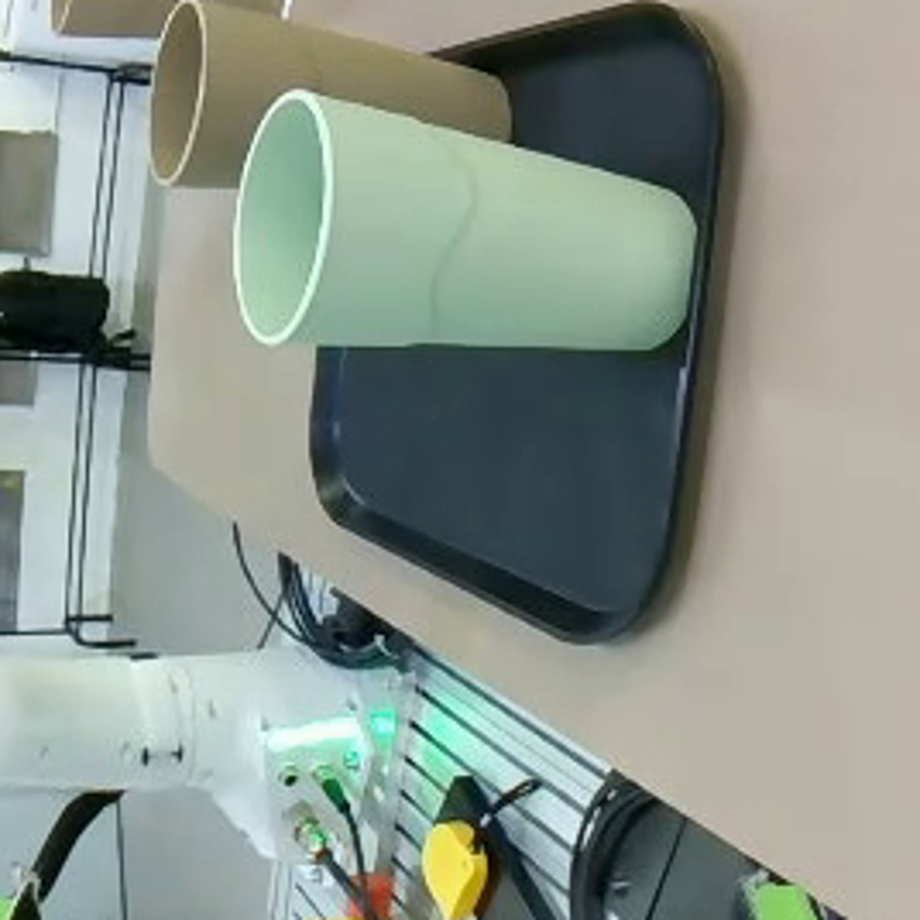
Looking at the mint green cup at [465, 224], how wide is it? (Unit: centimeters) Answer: Roughly 7.3 centimeters.
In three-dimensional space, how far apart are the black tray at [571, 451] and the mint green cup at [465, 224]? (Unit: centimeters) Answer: I get 16.0 centimeters.
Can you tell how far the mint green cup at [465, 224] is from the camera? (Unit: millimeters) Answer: 395 millimeters or so.
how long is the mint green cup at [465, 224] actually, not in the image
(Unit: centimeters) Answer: Approximately 17.2 centimeters.
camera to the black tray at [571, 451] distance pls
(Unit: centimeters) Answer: I'd say 53.1 centimeters.
